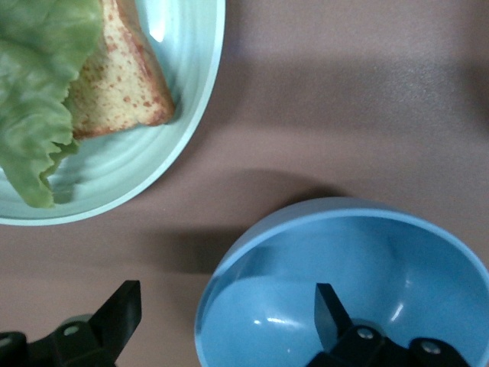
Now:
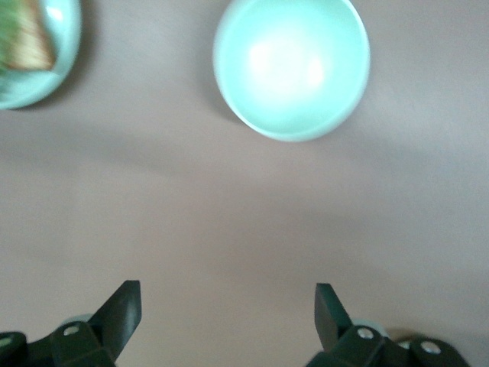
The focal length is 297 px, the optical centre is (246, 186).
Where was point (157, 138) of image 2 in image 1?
hidden
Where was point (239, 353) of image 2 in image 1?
out of view
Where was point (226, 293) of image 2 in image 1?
out of view
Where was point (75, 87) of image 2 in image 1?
[210, 144]
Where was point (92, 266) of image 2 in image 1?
out of view
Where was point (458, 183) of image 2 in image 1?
out of view
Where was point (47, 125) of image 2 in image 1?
[163, 222]
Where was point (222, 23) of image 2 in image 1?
out of view
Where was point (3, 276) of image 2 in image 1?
out of view
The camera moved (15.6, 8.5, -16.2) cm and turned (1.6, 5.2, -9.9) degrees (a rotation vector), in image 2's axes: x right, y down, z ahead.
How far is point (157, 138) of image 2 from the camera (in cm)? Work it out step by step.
Match in image 1: hidden, so can't triangulate
Depth ≈ 33.8 cm
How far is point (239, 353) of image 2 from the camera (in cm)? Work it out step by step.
Match in image 1: out of view, so can't triangulate
Depth ≈ 45.1 cm
